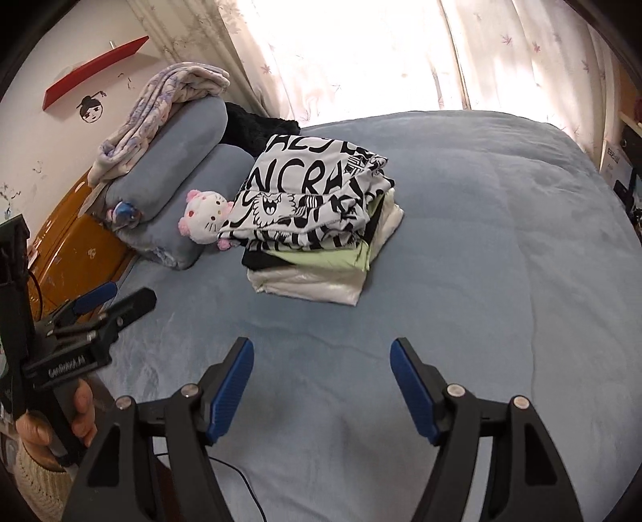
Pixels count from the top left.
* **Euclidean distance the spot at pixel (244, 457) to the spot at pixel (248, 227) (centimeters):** 45.3
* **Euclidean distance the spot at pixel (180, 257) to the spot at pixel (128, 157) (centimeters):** 42.0
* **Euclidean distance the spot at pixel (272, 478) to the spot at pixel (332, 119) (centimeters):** 146.2
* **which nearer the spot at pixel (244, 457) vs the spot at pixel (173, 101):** spot at pixel (244, 457)
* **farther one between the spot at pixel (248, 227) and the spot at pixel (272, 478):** spot at pixel (248, 227)
